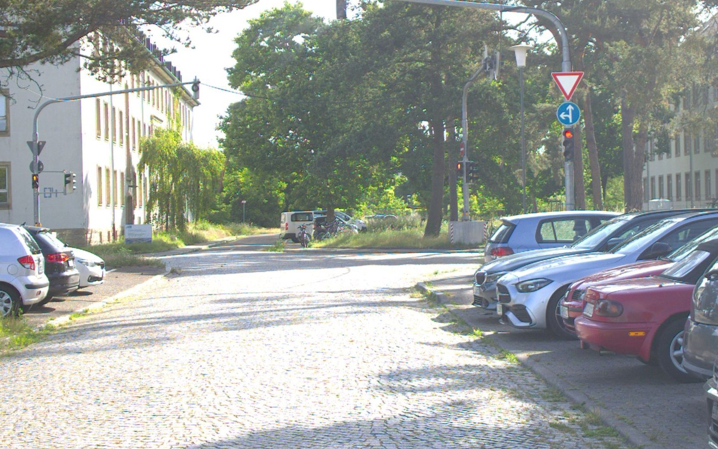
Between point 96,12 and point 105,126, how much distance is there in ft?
112

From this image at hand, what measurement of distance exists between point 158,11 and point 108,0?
1934 millimetres

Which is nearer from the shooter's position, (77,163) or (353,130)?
(77,163)

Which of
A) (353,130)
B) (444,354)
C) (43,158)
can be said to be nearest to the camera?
(444,354)

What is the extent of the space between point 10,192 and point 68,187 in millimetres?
4543

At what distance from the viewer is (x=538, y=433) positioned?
10.6m

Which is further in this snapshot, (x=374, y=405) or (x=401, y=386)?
(x=401, y=386)

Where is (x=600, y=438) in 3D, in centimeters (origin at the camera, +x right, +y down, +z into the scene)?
(170, 149, 1040)

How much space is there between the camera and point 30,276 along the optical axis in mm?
21858

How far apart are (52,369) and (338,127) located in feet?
206

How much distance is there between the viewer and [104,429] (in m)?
10.6

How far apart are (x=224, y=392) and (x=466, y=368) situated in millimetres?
3082

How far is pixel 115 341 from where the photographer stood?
60.3ft

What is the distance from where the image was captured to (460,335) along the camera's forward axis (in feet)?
61.5

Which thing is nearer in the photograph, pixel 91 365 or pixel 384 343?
pixel 91 365

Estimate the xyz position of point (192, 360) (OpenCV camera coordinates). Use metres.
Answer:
(-1.73, 1.39, 15.34)

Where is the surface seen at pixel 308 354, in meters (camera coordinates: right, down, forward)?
(-0.54, 1.38, 15.92)

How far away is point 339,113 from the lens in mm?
77243

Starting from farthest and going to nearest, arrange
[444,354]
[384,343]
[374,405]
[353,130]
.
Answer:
[353,130] → [384,343] → [444,354] → [374,405]

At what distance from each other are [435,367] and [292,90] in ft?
209

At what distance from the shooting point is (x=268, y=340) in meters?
17.6

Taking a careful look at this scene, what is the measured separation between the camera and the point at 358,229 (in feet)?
238

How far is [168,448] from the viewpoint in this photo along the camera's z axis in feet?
31.5
